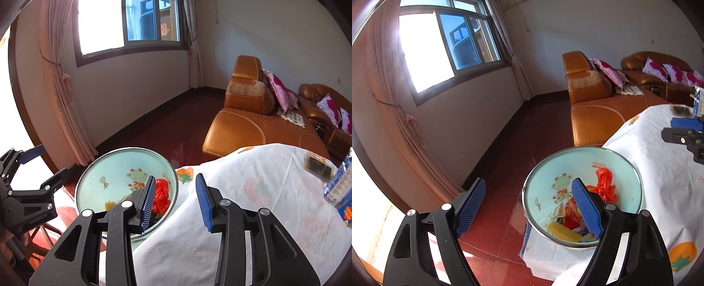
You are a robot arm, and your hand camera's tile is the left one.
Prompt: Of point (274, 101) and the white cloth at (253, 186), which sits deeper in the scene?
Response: Point (274, 101).

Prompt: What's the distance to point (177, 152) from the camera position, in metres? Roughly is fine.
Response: 1.25 m.

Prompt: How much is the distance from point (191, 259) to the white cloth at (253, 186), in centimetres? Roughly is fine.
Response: 16 cm.

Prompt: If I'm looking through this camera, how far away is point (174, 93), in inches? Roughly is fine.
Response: 80 in.

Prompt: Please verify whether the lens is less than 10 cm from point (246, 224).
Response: Yep.

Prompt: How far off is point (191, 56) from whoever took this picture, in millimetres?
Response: 1998 mm.

